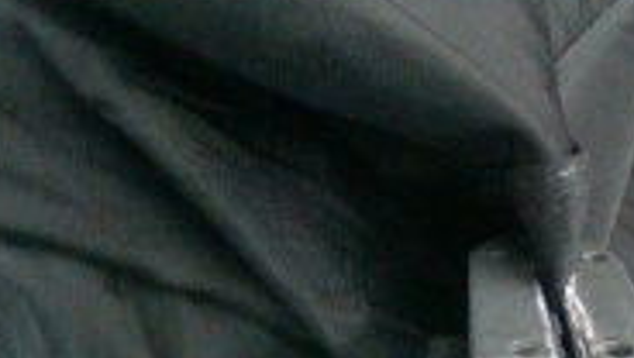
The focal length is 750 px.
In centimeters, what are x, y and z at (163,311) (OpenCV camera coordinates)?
(-1.9, 1.7, 10.1)

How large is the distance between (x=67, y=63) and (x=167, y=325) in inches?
1.45

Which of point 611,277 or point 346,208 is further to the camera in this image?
point 346,208

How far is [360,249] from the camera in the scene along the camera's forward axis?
4.79 inches

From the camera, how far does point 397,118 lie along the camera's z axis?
11.2cm

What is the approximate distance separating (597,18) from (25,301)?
15.1 cm

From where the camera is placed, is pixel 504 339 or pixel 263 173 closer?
pixel 504 339

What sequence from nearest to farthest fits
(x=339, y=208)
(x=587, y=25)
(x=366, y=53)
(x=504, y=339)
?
(x=504, y=339)
(x=366, y=53)
(x=339, y=208)
(x=587, y=25)

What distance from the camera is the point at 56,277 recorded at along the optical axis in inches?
3.87

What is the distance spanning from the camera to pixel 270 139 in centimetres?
12.6

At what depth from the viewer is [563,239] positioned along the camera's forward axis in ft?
0.331

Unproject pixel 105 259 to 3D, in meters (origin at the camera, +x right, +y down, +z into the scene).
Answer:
(-0.026, 0.010, 0.100)

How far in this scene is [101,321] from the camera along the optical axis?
0.111m

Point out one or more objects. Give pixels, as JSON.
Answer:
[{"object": "black cloth", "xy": [260, 98]}]

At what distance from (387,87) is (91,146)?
4.0cm

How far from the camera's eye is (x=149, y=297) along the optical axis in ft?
0.329

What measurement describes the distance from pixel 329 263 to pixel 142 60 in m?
0.040

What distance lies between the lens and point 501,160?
0.370 ft
